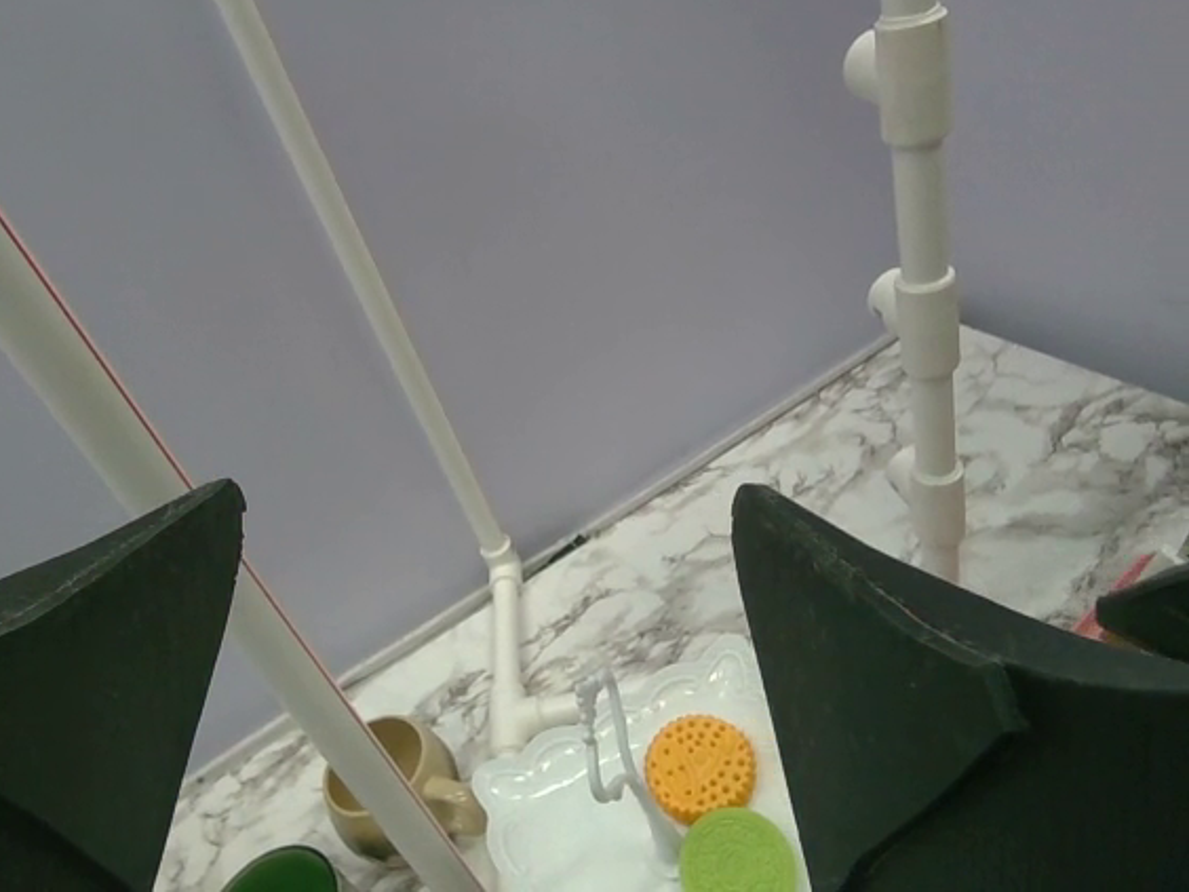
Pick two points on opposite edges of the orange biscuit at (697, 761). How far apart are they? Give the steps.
Actual span ≈ 4.1 cm
Endpoints: (682, 717), (714, 808)
Apparent span = √((714 − 682)² + (808 − 717)²) = 96 px
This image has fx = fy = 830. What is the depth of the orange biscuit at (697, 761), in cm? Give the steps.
Distance from the camera = focal length × actual span / apparent span = 830 × 4.1 / 96 = 35.4 cm
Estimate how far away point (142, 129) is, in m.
0.590
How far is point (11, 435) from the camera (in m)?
0.631
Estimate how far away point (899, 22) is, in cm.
40.5
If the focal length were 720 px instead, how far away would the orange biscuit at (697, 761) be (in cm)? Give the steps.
Distance from the camera = focal length × actual span / apparent span = 720 × 4.1 / 96 = 30.7 cm
